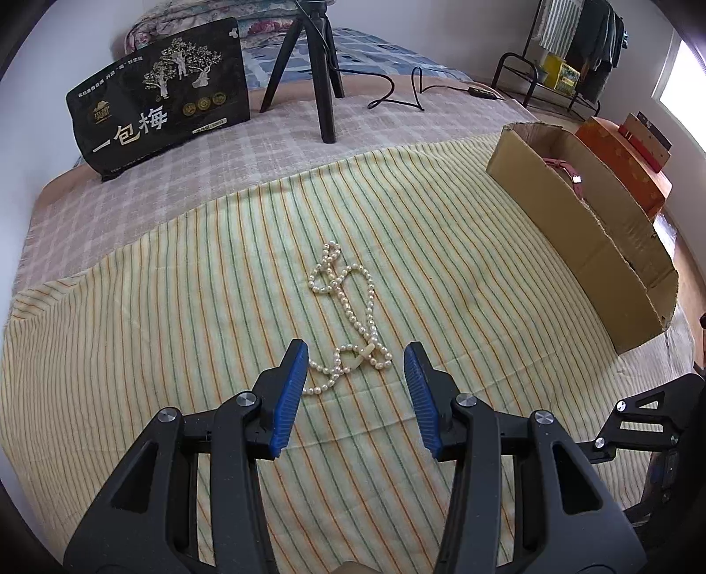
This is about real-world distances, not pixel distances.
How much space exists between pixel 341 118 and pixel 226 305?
0.26 meters

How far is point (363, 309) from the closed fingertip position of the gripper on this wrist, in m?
0.04

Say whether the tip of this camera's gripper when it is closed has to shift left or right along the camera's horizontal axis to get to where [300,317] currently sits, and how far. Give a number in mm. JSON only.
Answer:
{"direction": "left", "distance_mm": 32}

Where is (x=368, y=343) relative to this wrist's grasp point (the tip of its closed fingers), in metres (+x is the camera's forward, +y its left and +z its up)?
(0.023, -0.008, -0.003)

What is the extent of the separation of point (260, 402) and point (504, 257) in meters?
0.20

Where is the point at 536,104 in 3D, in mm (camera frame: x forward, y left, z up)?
(1474, -1463, 1394)

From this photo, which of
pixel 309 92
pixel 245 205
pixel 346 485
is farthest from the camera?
pixel 309 92

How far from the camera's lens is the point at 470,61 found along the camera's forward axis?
136.4cm

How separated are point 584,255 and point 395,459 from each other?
0.23 meters

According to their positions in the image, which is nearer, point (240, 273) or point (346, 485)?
point (346, 485)

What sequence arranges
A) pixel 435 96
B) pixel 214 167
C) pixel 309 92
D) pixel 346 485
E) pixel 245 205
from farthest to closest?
pixel 435 96
pixel 309 92
pixel 214 167
pixel 245 205
pixel 346 485

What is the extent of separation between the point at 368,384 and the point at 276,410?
0.08 m

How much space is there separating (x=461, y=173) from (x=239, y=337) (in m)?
0.25

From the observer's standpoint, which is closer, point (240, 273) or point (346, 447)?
point (346, 447)

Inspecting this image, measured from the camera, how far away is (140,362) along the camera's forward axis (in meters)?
0.13

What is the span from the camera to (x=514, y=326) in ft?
0.55

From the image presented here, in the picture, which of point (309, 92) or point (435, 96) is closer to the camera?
point (309, 92)

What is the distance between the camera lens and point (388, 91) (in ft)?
1.18

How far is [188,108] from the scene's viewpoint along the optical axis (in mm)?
231

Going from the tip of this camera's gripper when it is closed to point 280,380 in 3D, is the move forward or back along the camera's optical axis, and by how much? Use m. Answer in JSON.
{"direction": "back", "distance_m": 0.042}

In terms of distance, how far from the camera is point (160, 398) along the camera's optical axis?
12.3 cm

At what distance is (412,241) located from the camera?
198mm

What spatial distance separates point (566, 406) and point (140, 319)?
0.31 m

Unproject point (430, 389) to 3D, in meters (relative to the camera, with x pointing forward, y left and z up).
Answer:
(0.084, -0.026, -0.037)

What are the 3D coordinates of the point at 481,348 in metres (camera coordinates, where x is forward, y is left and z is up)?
(0.159, -0.083, -0.045)

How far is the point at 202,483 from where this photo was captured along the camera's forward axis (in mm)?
102

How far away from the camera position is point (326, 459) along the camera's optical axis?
0.397 feet
